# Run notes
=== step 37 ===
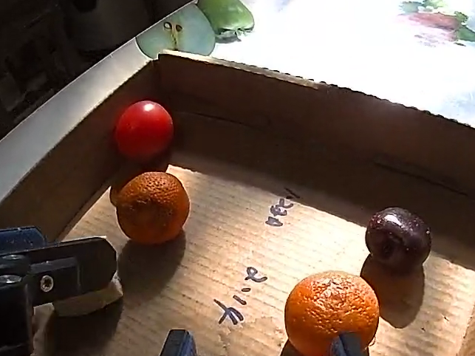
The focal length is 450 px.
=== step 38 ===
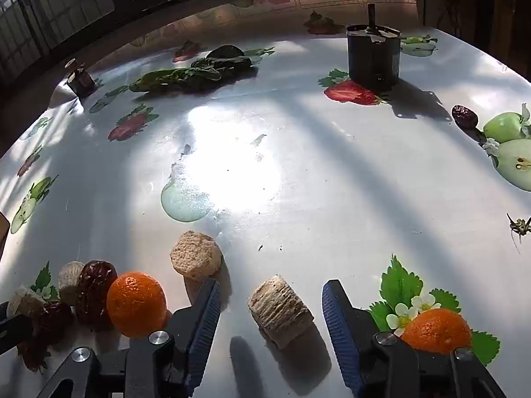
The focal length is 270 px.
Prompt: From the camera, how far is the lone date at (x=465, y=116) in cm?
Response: 18.1

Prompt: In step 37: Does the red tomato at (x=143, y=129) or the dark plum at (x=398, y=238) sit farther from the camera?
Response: red tomato

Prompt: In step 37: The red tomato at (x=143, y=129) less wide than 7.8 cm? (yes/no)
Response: yes

